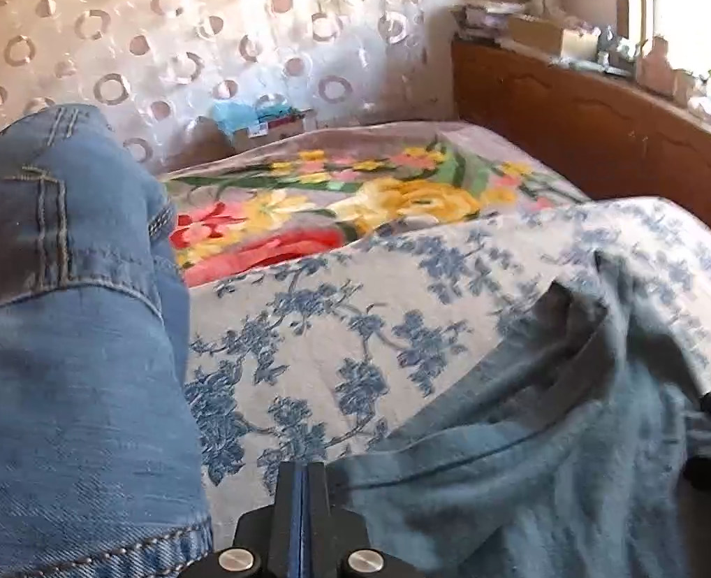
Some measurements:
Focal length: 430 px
In this image, the depth of pixel (124, 242) is roughly 11.3 cm.
Of pixel (80, 419) and pixel (433, 87), the one with the larger depth is pixel (433, 87).
Measured point to point, pixel (526, 328) and pixel (36, 275) are 21.4 cm apart.
Between pixel (526, 328) and pixel (536, 507), the one lying at greater depth is pixel (526, 328).
